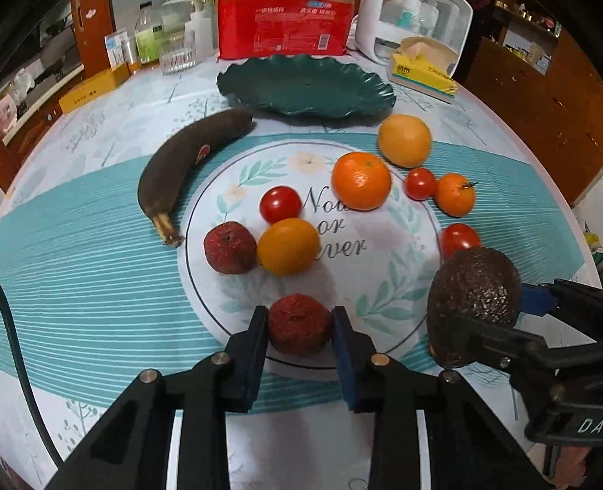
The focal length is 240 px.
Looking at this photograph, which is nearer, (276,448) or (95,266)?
(276,448)

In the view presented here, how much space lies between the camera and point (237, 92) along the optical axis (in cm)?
24.9

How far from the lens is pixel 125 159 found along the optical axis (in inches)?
7.77

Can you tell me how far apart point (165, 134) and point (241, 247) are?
19.5 centimetres

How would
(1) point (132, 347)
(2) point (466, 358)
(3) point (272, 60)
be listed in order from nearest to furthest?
(2) point (466, 358) → (1) point (132, 347) → (3) point (272, 60)

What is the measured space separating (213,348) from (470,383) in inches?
6.74

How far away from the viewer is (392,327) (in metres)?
0.135

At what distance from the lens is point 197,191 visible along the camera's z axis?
177 mm

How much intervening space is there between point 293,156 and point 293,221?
0.315ft

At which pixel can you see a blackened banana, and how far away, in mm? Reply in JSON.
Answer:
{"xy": [188, 160], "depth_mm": 168}

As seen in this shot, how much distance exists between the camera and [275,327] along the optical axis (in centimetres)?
10.2

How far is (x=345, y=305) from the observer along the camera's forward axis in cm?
14.1

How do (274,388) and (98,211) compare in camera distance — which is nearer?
(274,388)

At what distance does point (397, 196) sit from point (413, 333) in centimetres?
11.4

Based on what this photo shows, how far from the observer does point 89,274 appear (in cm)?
13.1

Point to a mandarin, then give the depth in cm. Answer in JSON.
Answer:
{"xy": [361, 180], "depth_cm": 15.5}

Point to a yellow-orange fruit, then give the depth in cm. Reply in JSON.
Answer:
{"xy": [288, 246], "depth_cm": 12.9}

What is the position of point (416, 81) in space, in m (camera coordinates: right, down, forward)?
(0.219, -0.311, 0.343)

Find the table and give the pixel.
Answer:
(82, 270)

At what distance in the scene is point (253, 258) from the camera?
0.449ft

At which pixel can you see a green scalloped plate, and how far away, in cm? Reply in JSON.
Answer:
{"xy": [306, 90], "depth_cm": 27.6}

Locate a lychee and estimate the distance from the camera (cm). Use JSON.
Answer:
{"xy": [298, 324], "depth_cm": 10.1}

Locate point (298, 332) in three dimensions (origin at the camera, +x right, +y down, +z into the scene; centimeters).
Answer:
(-0.1, 3.8, 10.0)
